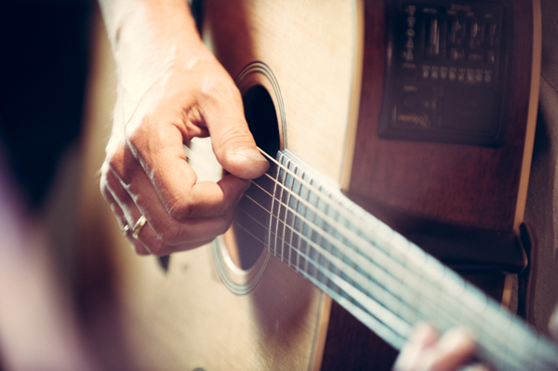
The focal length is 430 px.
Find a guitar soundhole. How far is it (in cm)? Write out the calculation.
Location: (257, 202)
Opposite edges: (245, 269), (264, 88)
Size in the image = sqrt((264 - 245)^2 + (269 - 88)^2) = 182 px
Real size ≈ 9.8 cm
Distance = focal length * real size / size in the image = 430 * 9.8 / 182 = 23.2 cm
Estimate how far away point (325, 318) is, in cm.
18.0
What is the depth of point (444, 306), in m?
0.148
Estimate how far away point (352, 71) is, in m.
0.173
